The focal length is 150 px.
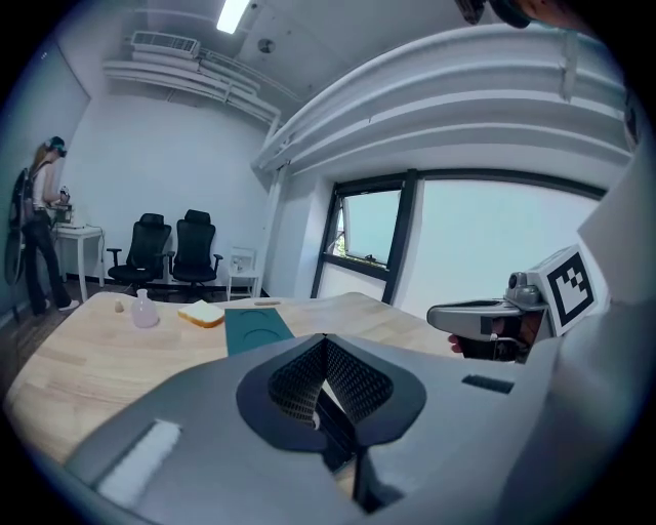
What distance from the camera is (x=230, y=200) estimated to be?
1.985 metres

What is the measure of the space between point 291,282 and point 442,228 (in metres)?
1.618

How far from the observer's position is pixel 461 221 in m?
0.904

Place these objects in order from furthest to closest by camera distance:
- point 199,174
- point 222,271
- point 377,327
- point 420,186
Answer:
point 222,271 → point 199,174 → point 420,186 → point 377,327

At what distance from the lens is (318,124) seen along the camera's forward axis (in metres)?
1.092

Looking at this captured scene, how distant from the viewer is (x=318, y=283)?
192.8cm

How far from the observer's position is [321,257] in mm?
1886

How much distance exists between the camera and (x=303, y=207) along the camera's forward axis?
1.776 metres

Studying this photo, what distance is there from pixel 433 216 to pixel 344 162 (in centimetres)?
94.1

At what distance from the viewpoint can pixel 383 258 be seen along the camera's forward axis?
1.618 metres

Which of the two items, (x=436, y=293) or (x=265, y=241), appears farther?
(x=265, y=241)

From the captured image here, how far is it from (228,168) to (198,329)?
241.0cm

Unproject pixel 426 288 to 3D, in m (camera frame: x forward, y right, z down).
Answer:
(1.073, 0.774, 0.223)

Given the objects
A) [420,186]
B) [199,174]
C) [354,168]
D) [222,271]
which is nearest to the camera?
[420,186]

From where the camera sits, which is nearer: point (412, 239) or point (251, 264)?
point (412, 239)

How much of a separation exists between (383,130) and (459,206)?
0.843 m

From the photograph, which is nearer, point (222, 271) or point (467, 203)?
point (467, 203)

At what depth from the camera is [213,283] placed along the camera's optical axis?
80.66 inches

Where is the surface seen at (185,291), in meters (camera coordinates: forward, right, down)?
(1.685, -1.979, 0.443)

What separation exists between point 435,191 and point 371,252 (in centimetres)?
92.0

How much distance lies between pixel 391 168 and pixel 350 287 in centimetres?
122.0

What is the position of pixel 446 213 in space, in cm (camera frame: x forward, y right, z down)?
(98.8, 90.9, -35.3)

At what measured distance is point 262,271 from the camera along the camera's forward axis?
83.49 inches
